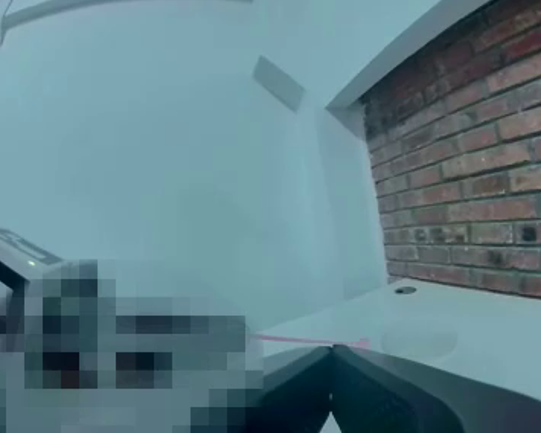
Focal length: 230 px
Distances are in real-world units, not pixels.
Input: Measure pixel (142, 109) to pixel (395, 333), straight line.
Output: ~1047 millimeters
Input: Give me the range from the camera to pixel (395, 333).
Output: ~369 millimeters
Input: Using depth, how far is pixel (364, 253) from pixel (232, 102)?
Output: ~761 millimeters
Input: distance from camera to pixel (364, 253)?
Output: ~762 millimeters
Input: How much farther than pixel (288, 333) is pixel (142, 109) from the camera?
Output: ~308 millimeters
